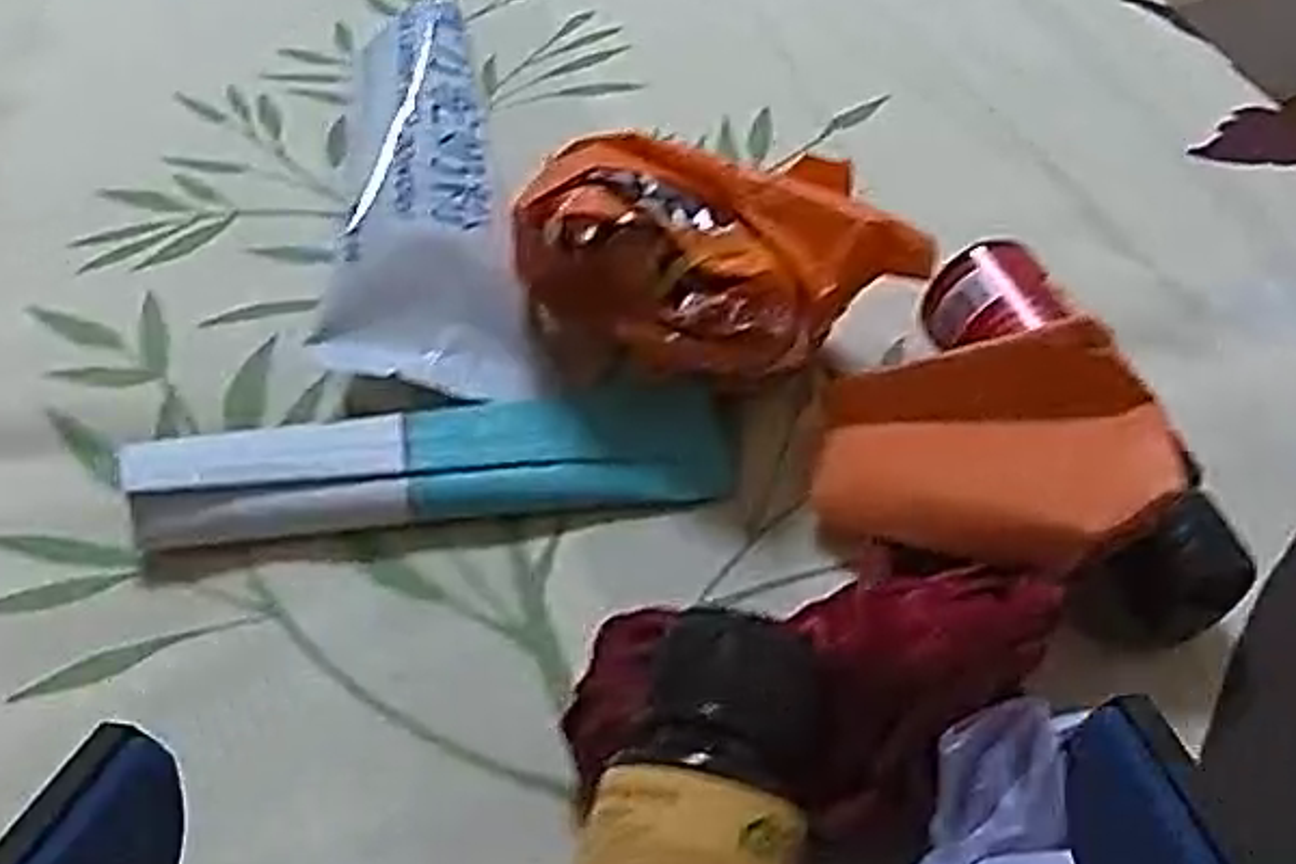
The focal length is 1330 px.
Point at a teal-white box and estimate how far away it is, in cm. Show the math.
Pixel: (420, 463)
Edge pixels: (122, 495), (738, 439)
Apparent span = sqrt((738 - 122)^2 + (495 - 439)^2) = 619 px
Actual span: about 9.7 cm
Depth = focal length * actual span / apparent span = 1330 * 9.7 / 619 = 20.8 cm
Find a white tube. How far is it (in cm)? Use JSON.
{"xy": [420, 186], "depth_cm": 23.0}
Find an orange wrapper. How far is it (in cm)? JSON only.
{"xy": [666, 247], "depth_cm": 19.9}
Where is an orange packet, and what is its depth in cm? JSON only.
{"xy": [999, 452], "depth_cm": 18.3}
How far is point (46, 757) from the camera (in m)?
0.174
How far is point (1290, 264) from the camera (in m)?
0.252
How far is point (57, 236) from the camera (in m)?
0.265
